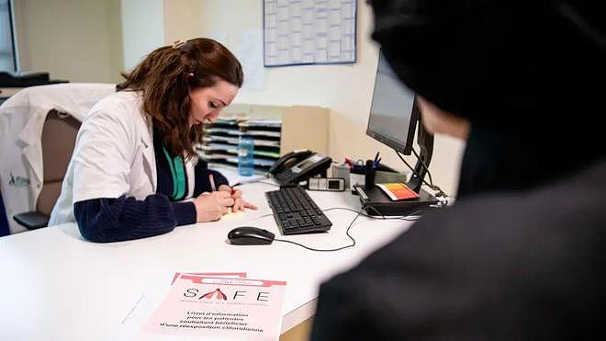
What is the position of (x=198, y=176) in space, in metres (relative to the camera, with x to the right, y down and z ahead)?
(-0.39, 0.02, 1.72)

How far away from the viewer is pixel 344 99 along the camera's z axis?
2.28m

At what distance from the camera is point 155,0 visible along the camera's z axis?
2.77 metres

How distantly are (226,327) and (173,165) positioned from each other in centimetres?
85

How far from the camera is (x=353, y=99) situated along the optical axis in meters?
2.25

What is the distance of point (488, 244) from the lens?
0.25m

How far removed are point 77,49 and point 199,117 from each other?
7.37 ft

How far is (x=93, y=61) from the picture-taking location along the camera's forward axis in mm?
3283

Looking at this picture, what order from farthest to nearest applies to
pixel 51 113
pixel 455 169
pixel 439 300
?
pixel 51 113, pixel 455 169, pixel 439 300

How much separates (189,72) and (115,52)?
2.24m

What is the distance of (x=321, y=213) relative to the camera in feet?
4.44

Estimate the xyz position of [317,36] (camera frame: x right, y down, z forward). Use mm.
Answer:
(71, -668, 2318)

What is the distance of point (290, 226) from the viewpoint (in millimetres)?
1254

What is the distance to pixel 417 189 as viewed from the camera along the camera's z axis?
1.52 m

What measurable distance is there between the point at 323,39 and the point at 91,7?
74.4 inches

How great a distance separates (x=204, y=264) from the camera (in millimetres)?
1021

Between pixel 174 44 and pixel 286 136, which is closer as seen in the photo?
pixel 174 44

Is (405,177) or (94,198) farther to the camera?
(405,177)

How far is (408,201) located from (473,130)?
3.61 feet

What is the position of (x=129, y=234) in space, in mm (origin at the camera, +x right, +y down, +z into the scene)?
(-433, 161, 1163)

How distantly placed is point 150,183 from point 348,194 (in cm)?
70

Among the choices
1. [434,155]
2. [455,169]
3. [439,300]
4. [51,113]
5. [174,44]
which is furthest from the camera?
[434,155]
